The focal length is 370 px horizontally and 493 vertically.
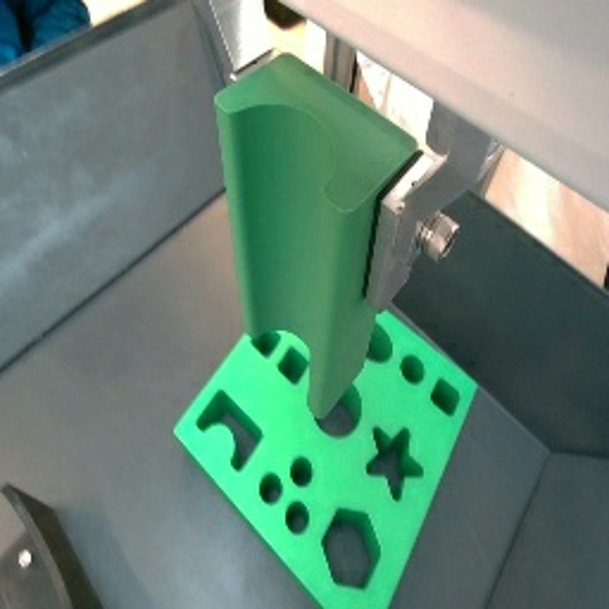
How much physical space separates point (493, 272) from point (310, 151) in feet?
1.10

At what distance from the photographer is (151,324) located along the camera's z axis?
1.577 feet

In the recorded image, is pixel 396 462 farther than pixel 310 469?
Yes

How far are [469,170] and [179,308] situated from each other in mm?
446

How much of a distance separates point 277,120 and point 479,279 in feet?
1.14

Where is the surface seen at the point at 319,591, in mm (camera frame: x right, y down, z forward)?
(19, 184, 314)

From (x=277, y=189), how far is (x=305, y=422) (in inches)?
10.44

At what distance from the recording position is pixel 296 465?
0.37m

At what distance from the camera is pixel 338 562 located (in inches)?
14.40

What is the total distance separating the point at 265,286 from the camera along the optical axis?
18.0 cm

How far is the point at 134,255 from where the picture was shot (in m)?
0.52

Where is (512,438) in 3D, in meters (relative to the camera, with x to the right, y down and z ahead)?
(0.249, 0.117, 0.427)

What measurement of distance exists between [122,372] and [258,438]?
0.18 meters

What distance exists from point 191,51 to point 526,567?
640 millimetres

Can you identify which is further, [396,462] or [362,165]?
[396,462]

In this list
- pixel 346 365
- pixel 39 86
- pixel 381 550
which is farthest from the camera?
pixel 39 86

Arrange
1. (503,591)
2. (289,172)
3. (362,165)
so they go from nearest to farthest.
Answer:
(362,165), (289,172), (503,591)

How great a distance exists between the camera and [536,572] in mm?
348

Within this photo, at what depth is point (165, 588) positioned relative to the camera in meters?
0.35

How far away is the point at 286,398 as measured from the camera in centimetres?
38.9

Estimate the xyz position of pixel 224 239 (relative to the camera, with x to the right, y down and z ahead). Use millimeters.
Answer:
(-107, -72, 544)

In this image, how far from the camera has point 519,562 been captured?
1.187 ft

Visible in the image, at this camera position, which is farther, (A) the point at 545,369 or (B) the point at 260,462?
(A) the point at 545,369
